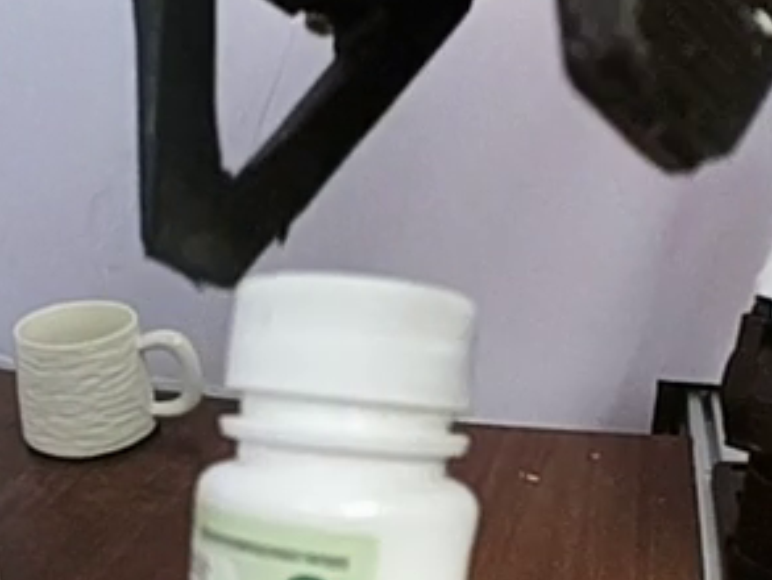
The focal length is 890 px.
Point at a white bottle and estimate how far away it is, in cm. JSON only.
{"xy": [338, 528], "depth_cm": 7.5}
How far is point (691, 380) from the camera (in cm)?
61.3
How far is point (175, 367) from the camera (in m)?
0.67
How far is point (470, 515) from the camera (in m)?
0.08
